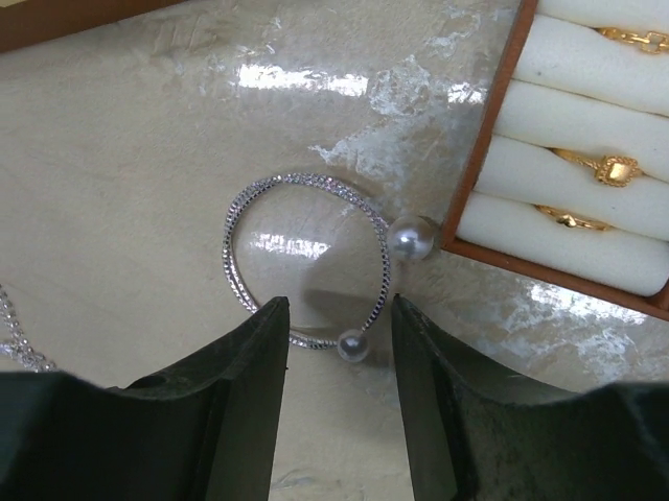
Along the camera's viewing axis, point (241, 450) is 7.9 cm out.
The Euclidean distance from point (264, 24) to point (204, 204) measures 6.9 cm.
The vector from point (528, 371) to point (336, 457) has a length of 9.0 cm.
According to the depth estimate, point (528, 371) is 14.7 cm from the camera.
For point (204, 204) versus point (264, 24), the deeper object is point (204, 204).
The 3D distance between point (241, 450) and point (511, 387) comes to 5.1 cm.
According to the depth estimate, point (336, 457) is 17.9 cm from the camera.
